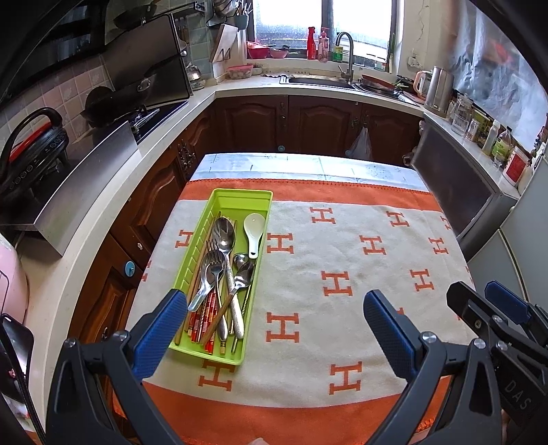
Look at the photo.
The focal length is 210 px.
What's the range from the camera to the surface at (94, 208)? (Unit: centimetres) 31.3 centimeters
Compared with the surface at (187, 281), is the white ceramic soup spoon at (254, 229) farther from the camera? yes
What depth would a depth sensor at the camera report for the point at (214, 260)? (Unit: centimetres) 33.2 centimeters
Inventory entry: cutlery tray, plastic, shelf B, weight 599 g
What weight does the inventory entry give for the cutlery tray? The entry gives the cutlery tray's weight as 599 g.
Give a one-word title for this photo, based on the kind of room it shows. Kitchen
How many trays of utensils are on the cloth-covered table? Just one
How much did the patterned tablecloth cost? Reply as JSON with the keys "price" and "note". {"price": null, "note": "The photo can't show what the tablecloth cost."}
